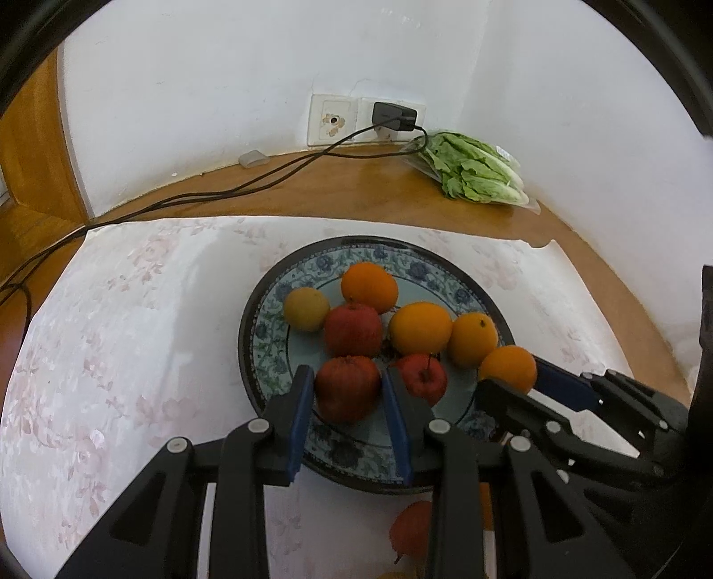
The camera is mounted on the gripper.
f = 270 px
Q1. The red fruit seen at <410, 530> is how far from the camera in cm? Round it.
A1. 8 centimetres

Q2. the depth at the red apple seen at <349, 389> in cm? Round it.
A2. 11 centimetres

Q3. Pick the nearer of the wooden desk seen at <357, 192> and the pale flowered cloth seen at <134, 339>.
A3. the pale flowered cloth

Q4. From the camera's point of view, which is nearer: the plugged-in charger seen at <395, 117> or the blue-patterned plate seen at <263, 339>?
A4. the blue-patterned plate

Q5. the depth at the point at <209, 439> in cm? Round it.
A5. 11 centimetres

